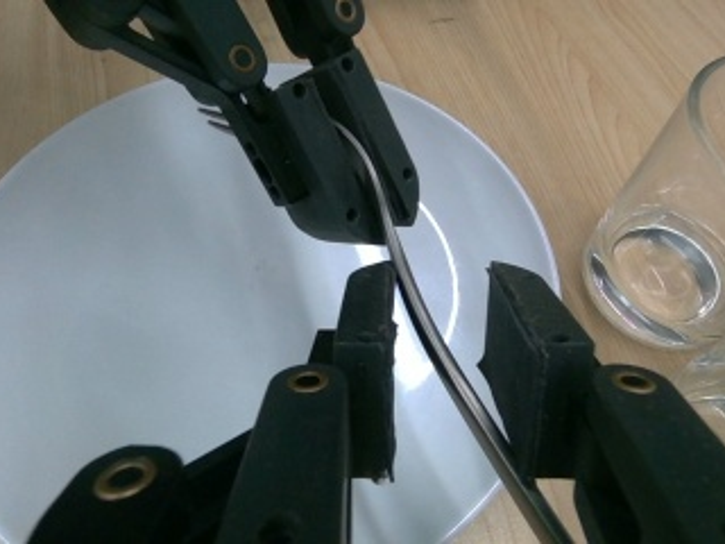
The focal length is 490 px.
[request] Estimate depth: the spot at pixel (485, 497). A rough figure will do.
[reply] That's 13 centimetres.
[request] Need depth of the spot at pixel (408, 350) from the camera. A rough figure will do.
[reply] Close to 17 centimetres.
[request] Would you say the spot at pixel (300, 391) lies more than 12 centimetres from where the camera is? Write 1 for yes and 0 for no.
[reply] 0
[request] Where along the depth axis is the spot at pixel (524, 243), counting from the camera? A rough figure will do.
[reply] The depth is 18 centimetres.
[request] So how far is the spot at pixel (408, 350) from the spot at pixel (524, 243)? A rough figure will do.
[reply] They're about 6 centimetres apart.
